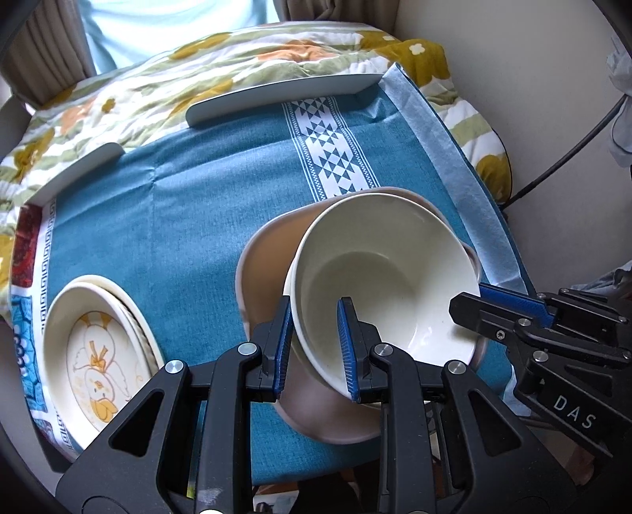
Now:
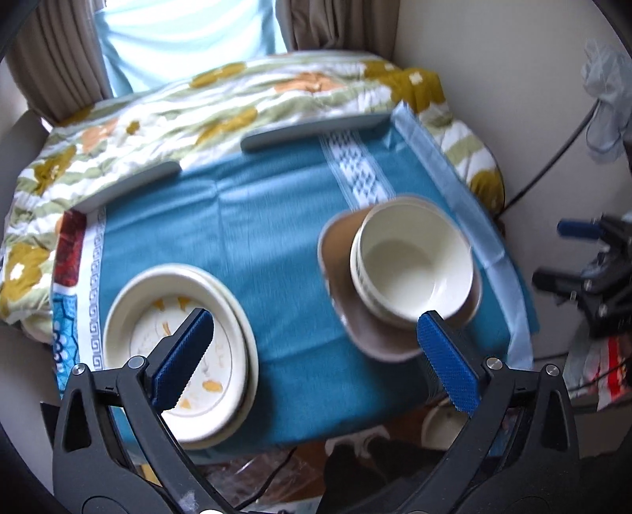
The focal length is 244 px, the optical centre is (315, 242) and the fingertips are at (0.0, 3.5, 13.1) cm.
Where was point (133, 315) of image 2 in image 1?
[64, 329]
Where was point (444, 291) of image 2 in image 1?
[431, 333]
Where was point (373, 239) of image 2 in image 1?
[329, 250]
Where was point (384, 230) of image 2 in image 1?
[345, 238]
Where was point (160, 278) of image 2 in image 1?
[78, 291]
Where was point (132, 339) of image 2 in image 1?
[67, 353]
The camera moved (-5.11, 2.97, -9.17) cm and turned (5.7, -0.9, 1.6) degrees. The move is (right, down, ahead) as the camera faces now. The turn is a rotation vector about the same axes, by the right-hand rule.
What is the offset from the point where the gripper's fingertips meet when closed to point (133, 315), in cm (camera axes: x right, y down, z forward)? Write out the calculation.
Same point in image 1: (64, 329)
Lens distortion: too large to triangulate
Depth by eye ~ 23.0 cm
Right of the camera ~ -22.7 cm
Down from the camera ~ 9.1 cm
From the fingertips = (right, down, depth) - fingertips = (-22.7, 9.1, 23.0) - (0.0, 3.5, 13.1) = (-22.7, 5.6, 9.9) cm
If I closed now, would that point be between the fingertips? no
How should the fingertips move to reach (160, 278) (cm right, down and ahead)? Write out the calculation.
Same point in image 1: (78, 291)
Lens distortion: too large to triangulate
Depth by eye ~ 24.1 cm
Right of the camera ~ -18.2 cm
Down from the camera ~ 4.2 cm
From the fingertips = (right, down, depth) - fingertips = (-18.2, 4.2, 24.1) - (0.0, 3.5, 13.1) = (-18.2, 0.7, 11.0) cm
If I closed now, would that point be between the fingertips? no
